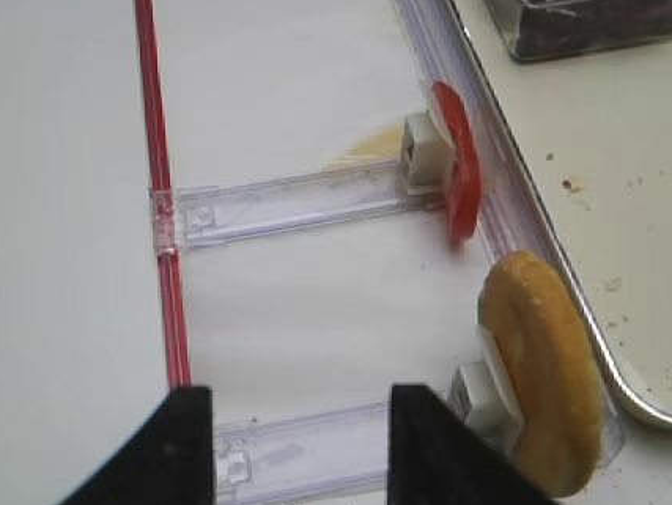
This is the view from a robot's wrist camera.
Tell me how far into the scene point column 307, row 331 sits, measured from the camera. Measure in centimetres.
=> ~36.6 cm.
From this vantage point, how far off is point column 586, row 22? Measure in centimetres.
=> ~44.7 cm.
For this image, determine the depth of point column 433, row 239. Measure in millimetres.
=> ~394 mm.
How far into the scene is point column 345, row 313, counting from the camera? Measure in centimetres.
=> ~37.1 cm.
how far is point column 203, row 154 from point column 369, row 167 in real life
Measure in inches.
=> ~3.6 in.
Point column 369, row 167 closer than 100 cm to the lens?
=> Yes.
